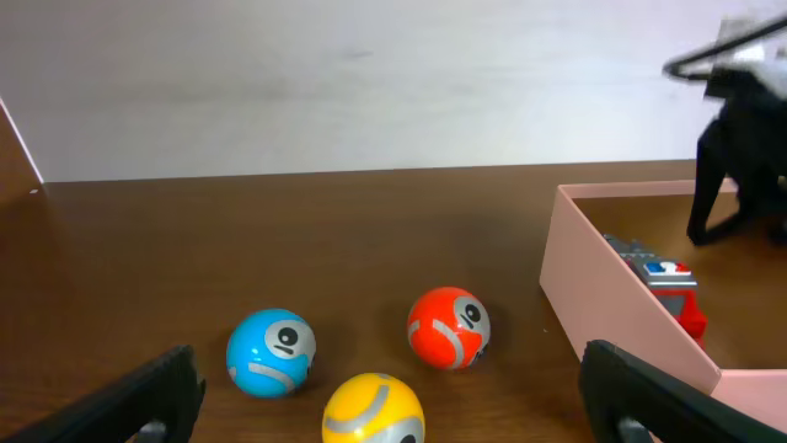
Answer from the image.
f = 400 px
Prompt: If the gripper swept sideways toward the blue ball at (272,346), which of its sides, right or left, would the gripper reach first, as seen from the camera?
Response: right

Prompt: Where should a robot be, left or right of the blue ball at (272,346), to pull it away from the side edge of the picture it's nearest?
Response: right

